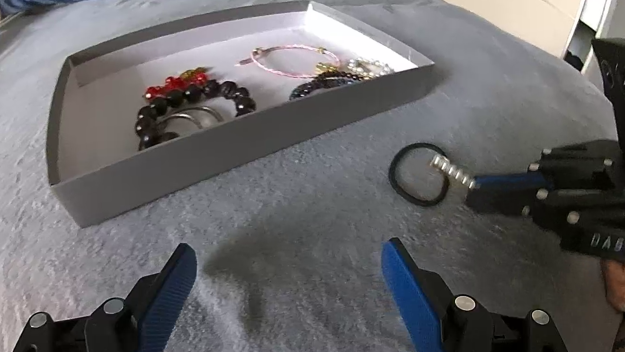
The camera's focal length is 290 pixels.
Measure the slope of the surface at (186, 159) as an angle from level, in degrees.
86

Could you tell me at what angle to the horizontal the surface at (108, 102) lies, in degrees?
1

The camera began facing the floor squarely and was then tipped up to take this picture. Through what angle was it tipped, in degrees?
43

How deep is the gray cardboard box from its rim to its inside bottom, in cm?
3.4

